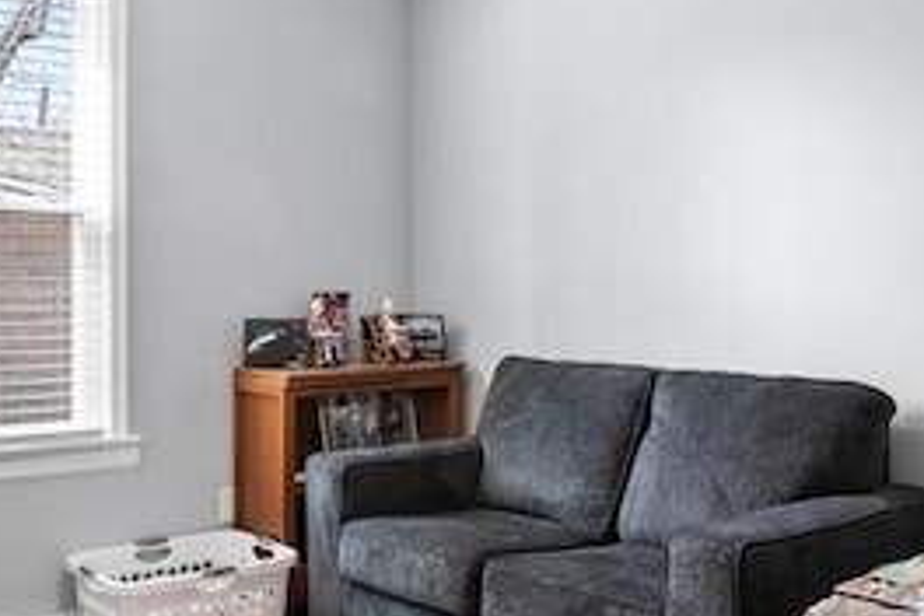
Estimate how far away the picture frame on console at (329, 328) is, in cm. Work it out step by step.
Endpoints: (328, 290), (328, 366)
Real size ≈ 29.3 cm
Apparent size = 366 − 290 = 76 px
Focal length ≈ 1130 px
Depth = focal length × real size / apparent size = 1130 × 29.3 / 76 = 435.6 cm
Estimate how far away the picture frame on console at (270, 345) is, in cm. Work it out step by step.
Endpoints: (242, 342), (308, 342)
Real size ≈ 24.8 cm
Apparent size = 308 − 242 = 66 px
Depth = focal length × real size / apparent size = 1130 × 24.8 / 66 = 424.6 cm
